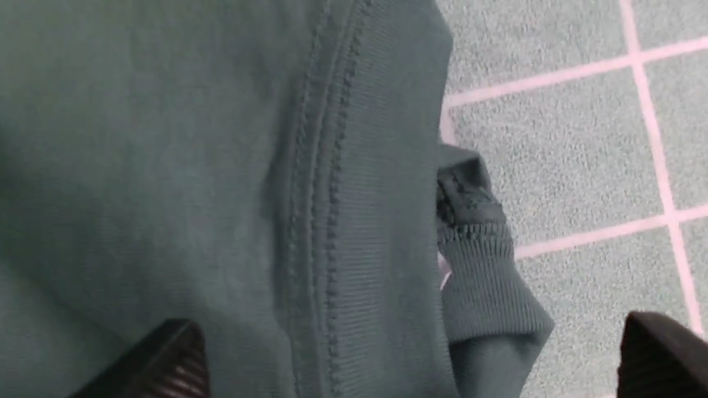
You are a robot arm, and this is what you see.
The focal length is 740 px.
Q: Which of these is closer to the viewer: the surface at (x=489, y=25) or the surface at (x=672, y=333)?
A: The surface at (x=672, y=333).
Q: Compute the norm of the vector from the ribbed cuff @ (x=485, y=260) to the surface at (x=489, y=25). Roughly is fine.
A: 6 cm.
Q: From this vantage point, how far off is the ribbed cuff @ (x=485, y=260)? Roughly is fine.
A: 17 cm.
